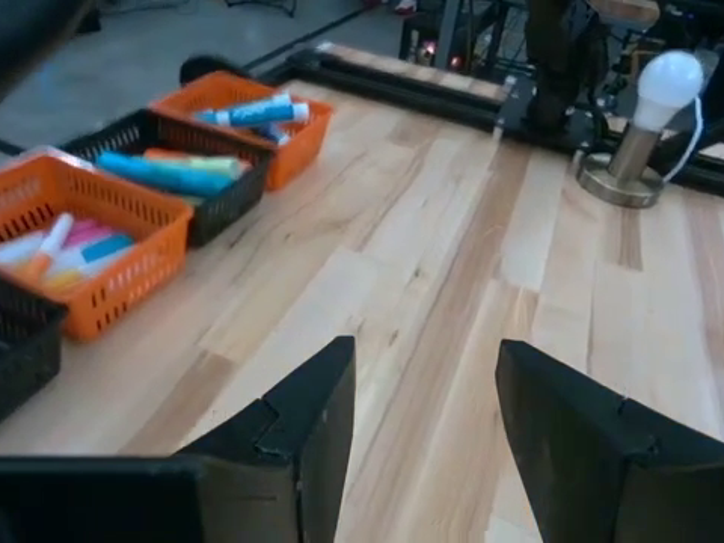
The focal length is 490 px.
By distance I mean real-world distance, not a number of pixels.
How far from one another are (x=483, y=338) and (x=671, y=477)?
1.052ft

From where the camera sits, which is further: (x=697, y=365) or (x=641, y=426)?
(x=697, y=365)

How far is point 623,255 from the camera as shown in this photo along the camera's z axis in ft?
1.52

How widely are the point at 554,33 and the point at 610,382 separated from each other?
0.39 m

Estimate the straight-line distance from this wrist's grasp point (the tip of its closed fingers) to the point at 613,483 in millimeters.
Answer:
51

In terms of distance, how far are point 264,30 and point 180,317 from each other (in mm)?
3839

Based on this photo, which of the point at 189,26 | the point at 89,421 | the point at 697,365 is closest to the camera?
the point at 89,421

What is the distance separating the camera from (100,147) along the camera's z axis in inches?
17.50

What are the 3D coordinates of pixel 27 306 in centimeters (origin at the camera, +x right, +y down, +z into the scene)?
(-19.5, 2.1, 29.3)

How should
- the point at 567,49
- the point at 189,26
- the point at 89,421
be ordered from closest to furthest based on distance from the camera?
1. the point at 89,421
2. the point at 567,49
3. the point at 189,26

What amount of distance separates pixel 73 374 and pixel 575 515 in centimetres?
32.2

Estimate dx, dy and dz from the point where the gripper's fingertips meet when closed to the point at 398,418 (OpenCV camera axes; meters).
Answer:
(0.008, 0.073, 0.198)

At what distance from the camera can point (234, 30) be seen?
3597 mm

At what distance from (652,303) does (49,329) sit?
447 mm

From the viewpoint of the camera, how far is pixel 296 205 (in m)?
0.47

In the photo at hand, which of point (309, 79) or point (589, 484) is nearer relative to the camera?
point (589, 484)

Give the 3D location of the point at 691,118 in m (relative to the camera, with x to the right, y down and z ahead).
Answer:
(0.391, -0.182, 0.558)

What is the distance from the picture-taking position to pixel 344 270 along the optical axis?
1.341ft

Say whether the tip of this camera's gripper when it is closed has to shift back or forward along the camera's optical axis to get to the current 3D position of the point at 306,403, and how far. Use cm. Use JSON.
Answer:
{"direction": "back", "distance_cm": 3.5}

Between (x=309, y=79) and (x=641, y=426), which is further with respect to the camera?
(x=309, y=79)

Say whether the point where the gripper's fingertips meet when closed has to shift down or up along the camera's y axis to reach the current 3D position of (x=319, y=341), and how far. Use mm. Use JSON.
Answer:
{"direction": "down", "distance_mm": 30}

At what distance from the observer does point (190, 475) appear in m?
0.04

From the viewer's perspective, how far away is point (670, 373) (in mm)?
354

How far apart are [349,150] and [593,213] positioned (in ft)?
0.93

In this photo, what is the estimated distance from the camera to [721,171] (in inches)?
23.83

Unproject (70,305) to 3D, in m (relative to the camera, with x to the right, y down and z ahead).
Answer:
(-0.167, 0.020, 0.287)

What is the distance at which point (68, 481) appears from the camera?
0.04 meters
